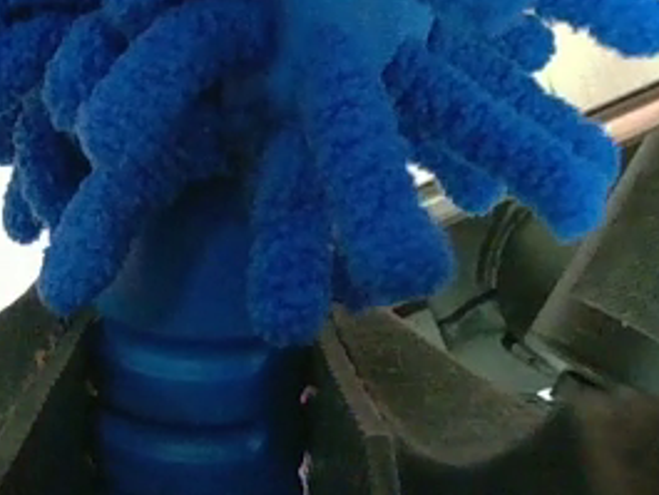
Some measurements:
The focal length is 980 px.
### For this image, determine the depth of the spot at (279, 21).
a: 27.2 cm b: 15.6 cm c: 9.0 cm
c

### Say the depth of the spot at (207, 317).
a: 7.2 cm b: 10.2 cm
b

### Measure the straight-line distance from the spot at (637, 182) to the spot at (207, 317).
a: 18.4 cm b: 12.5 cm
a

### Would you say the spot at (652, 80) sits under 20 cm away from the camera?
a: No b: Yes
a

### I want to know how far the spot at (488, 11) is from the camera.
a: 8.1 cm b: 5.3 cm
a

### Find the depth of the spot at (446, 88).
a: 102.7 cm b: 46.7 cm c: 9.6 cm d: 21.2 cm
c

